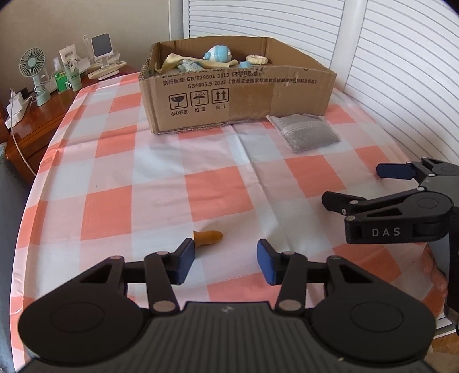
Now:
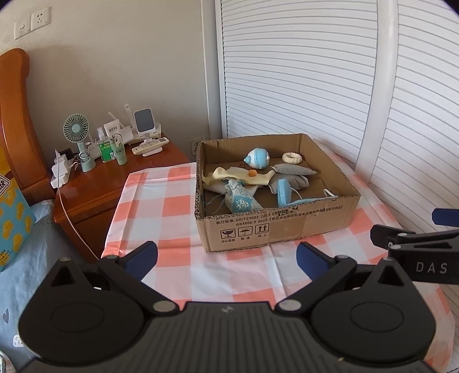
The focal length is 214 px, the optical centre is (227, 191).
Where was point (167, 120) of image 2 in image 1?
[126, 52]
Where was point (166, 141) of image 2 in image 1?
[124, 63]
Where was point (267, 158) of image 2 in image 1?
[229, 53]
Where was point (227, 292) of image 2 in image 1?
[177, 173]
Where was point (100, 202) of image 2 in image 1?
[51, 127]
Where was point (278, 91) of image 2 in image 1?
[245, 12]
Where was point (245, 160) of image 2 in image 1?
[204, 57]
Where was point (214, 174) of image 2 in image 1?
[167, 58]
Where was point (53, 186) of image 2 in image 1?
[7, 126]
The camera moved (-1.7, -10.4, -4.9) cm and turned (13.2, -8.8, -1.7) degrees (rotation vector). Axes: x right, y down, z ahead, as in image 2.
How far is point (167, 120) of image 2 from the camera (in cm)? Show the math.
Same point in image 1: (126, 52)
Lens distortion: too large to triangulate
Estimated depth: about 93.7 cm
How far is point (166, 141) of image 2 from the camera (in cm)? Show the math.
Same point in image 1: (124, 63)
Lens distortion: too large to triangulate
Estimated depth: about 70.9 cm
